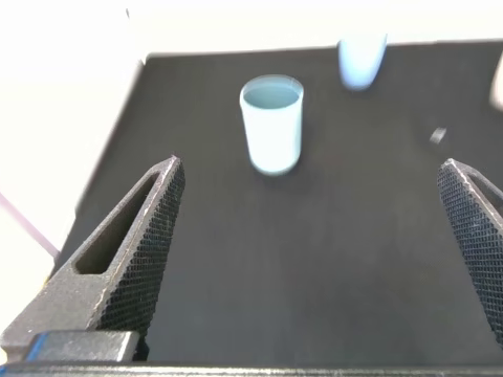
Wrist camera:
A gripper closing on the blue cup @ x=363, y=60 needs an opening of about 7 cm.
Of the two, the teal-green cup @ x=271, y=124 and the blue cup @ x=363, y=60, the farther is the blue cup.
